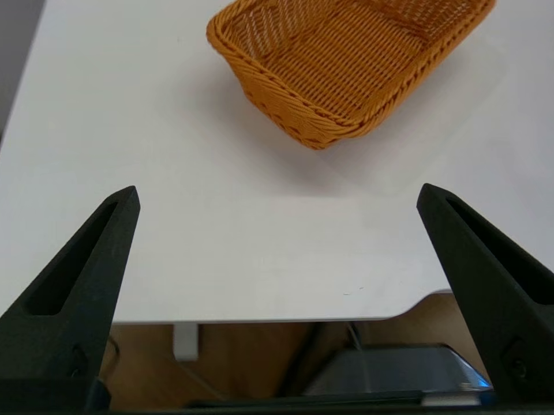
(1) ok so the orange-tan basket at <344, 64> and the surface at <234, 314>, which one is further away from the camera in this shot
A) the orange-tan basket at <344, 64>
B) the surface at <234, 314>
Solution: A) the orange-tan basket at <344, 64>
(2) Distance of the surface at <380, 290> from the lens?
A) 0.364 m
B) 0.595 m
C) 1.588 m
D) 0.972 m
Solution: A) 0.364 m
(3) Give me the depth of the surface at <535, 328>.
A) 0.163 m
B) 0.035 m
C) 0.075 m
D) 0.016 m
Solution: C) 0.075 m
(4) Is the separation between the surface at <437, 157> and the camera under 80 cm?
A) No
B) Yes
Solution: B) Yes
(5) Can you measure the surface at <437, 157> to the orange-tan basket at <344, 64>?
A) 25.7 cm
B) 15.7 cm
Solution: B) 15.7 cm
